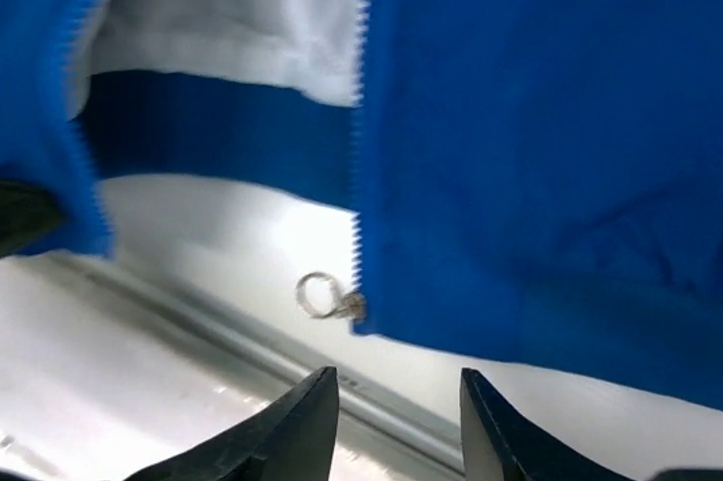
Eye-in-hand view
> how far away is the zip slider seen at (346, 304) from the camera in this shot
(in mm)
228 mm
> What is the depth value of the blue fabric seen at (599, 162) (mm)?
163 mm
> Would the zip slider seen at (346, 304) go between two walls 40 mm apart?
yes
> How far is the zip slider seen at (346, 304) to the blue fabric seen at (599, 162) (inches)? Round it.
5 in
